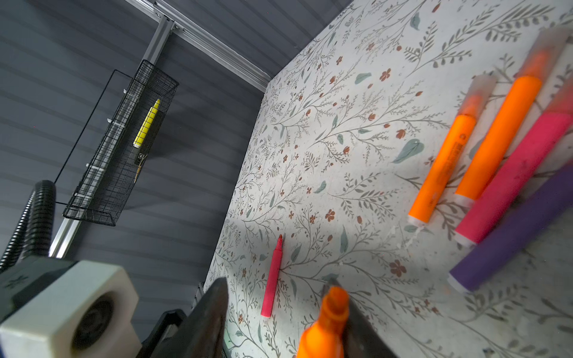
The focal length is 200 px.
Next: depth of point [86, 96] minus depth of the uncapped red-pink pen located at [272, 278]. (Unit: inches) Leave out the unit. 8.7
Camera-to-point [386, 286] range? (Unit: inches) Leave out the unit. 7.5
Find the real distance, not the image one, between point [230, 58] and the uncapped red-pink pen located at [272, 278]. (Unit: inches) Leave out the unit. 28.3
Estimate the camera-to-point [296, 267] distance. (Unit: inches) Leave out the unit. 12.0
